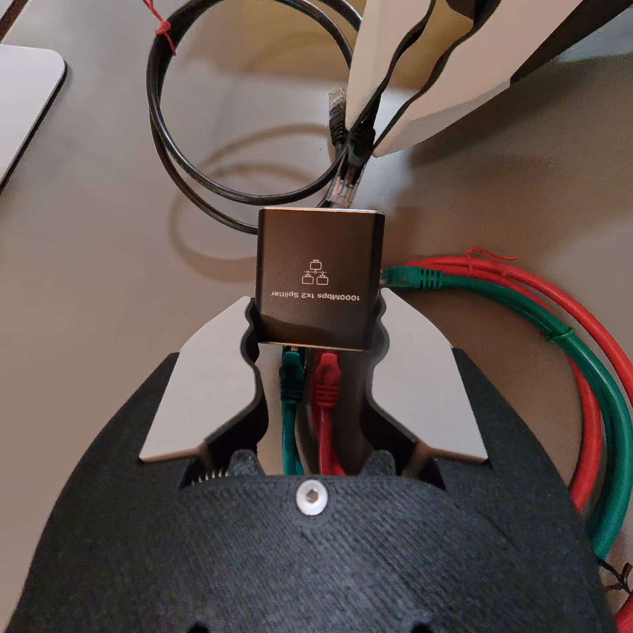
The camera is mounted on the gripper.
Input: I'm wondering how far the green plug at (291, 376) is from the small black switch box at (318, 274).
A: 10.0 cm
B: 39.2 cm
C: 5.1 cm
D: 19.8 cm
Output: C
Input: Would you say the red plug at (327, 380) sits under 8.1 cm away from the camera?
A: No
B: Yes
Output: A
Input: Is the surface at (127, 233) at a shallower depth than the small black switch box at (318, 274)?
A: No
B: Yes
Output: A
Input: How far is the surface at (624, 425) from me, looking through this camera?
A: 6.4 cm
B: 12.3 cm
C: 23.5 cm
Output: B
Input: Which lies at the greater depth: the surface at (354, 294) or the surface at (598, 126)?
A: the surface at (354, 294)
B: the surface at (598, 126)
Output: B
Input: please estimate depth for the green plug at (291, 376)
A: 12.6 cm
B: 70.9 cm
C: 22.4 cm
D: 39.8 cm
Output: A
Input: How far back from the lens is the surface at (468, 424)?
A: 4.2 cm
B: 6.7 cm
Output: B
Input: Tell me how far into the scene the surface at (242, 267) sits, measured from the camera.
A: 11.9 cm
B: 17.9 cm
Output: B
